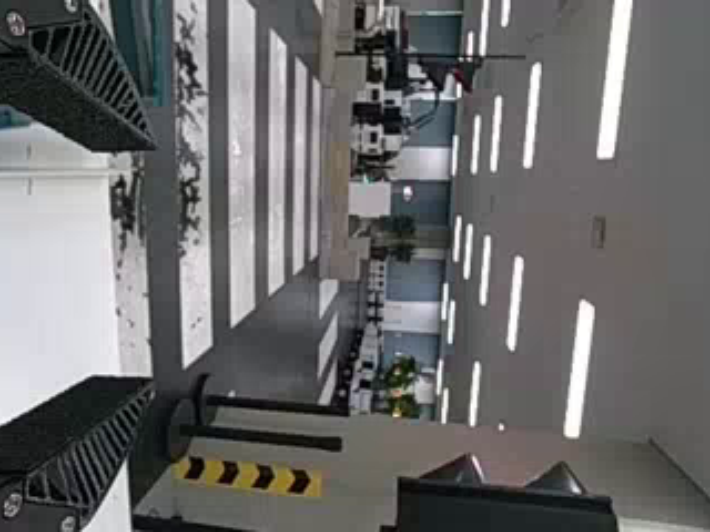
range to point x=513, y=138 (m) ... 7.2
point x=254, y=167 depth (from camera) (m) ... 3.6
point x=180, y=490 range from camera (m) ... 2.5
closer one (point x=575, y=499, point x=664, y=493) ... point x=575, y=499
farther target (point x=296, y=375, point x=600, y=477) ... point x=296, y=375
